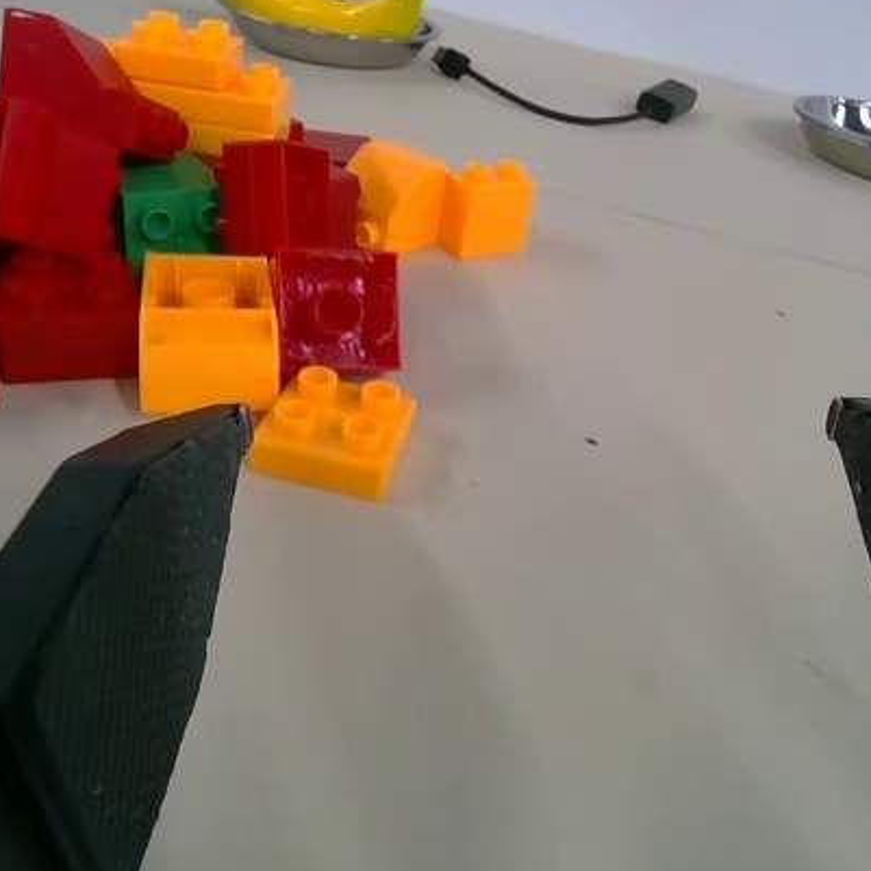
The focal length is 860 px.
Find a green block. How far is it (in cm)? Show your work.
Location: (170, 200)
Opposite edges: (122, 221), (219, 198)
Apparent span = sqrt((219 - 122)^2 + (221 - 198)^2) = 100 px
True span: about 2.6 cm
Distance from the camera = focal length * true span / apparent span = 860 * 2.6 / 100 = 22.4 cm
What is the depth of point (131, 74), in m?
0.253
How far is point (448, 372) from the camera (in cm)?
25.4
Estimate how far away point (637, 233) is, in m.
0.376
